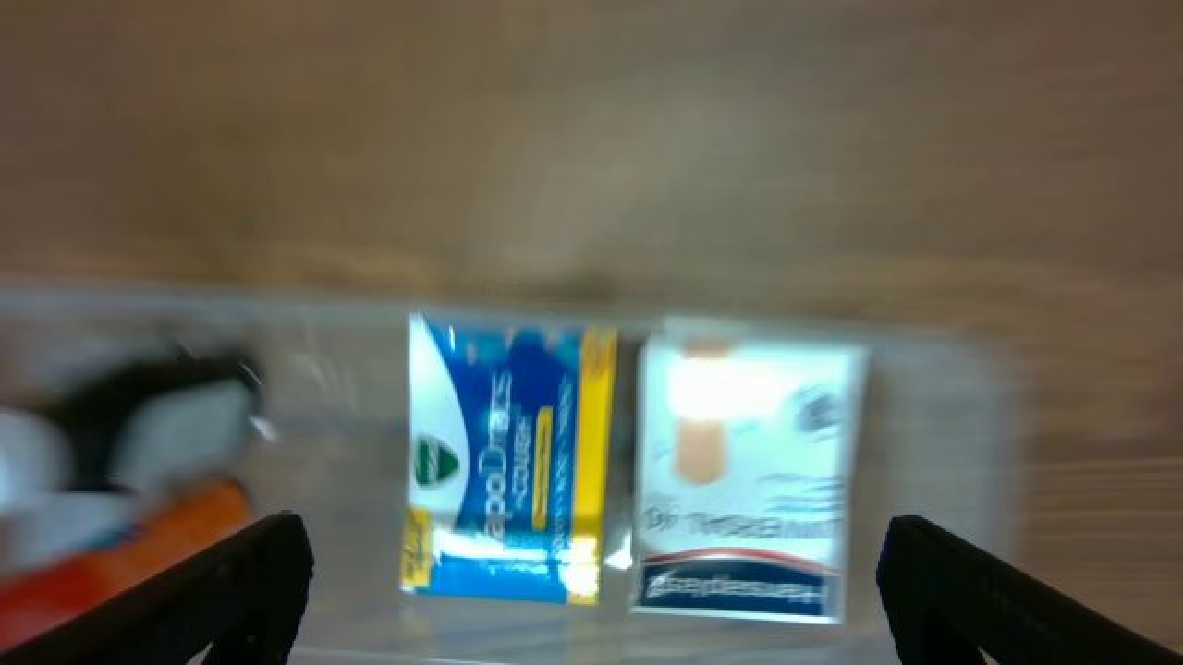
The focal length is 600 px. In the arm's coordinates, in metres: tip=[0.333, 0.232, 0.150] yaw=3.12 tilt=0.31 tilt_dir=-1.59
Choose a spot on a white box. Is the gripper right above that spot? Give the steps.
White box: pixel (749, 471)
Where the gripper would land: (588, 384)
Offset right in the picture ≈ 0.058 m
Offset up in the picture ≈ -0.030 m
Picture right, in the arm's axes = (cos(yaw), sin(yaw)) = (cos(3.12), sin(3.12)) = (-1.000, 0.022)
Picture up, in the arm's axes = (-sin(yaw), cos(yaw)) = (-0.022, -1.000)
Move = offset right × picture right + offset up × picture up = 0.058 × (-1.000, 0.022) + (-0.030) × (-0.022, -1.000) = (-0.057, 0.031) m
Goal = tip + move = (0.333, 0.232) + (-0.057, 0.031) = (0.276, 0.263) m
Distance to move = √((-0.057)² + 0.031²) = 0.065 m
Lined up (within 0.02 m)? 0.065 ≥ 0.02, so no
